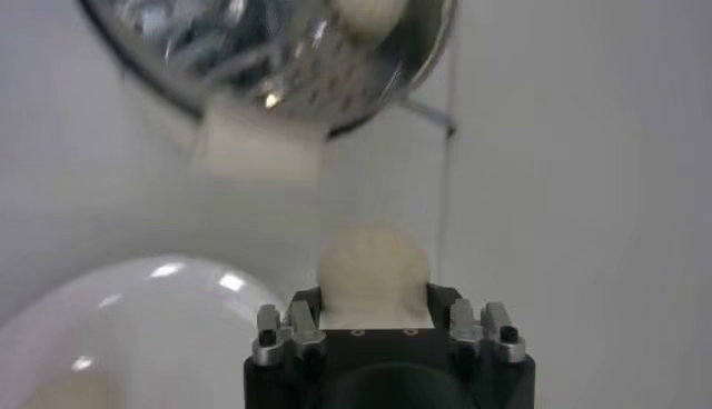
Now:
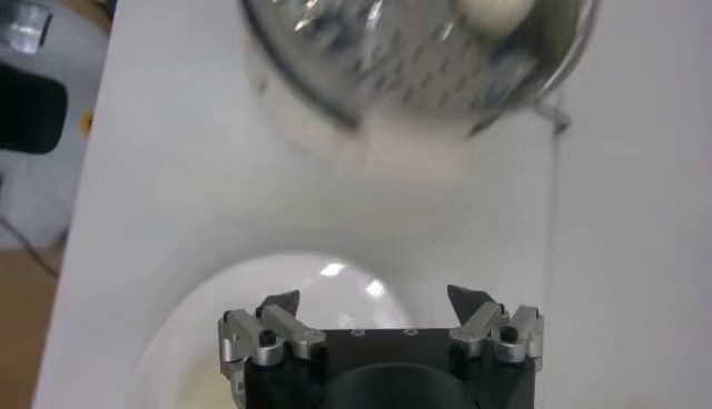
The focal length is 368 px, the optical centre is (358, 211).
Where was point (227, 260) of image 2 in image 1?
[88, 262]
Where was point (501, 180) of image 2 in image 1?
[395, 180]
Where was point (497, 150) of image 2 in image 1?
[392, 150]
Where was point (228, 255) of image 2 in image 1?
[89, 256]
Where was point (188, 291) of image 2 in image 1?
[35, 299]
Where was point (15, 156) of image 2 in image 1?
out of view
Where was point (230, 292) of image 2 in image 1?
[89, 298]
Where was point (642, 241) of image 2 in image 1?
[524, 238]
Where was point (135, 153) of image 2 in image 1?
out of view
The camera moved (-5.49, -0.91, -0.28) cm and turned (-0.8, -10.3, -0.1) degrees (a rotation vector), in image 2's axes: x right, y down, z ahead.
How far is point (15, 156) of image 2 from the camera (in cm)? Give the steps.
In image 1: out of view, so can't triangulate
Depth by eye ≈ 78.4 cm
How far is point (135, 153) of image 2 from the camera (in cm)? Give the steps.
In image 1: out of view, so can't triangulate
Depth by eye ≈ 39.3 cm
